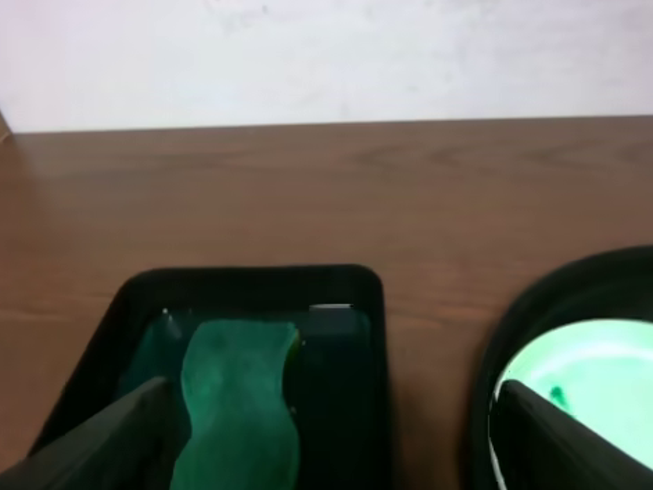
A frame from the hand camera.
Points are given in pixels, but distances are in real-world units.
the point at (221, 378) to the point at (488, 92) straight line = 0.474 meters.
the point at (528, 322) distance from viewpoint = 0.313 meters.
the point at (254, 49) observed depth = 0.548 meters.
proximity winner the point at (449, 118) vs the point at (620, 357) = The point at (620, 357).
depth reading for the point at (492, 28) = 0.509 meters.
